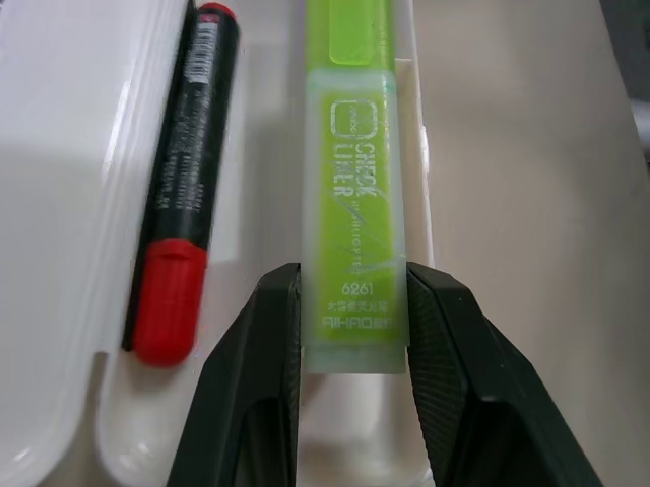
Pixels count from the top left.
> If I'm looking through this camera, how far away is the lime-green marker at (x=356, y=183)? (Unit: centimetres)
9.6
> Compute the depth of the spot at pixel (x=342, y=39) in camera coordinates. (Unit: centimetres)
10.6
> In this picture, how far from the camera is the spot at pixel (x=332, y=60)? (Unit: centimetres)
10.5
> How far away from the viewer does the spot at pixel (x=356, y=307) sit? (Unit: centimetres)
9.0
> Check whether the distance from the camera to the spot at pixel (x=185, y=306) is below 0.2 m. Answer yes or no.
yes
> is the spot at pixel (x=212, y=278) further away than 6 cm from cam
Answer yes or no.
yes
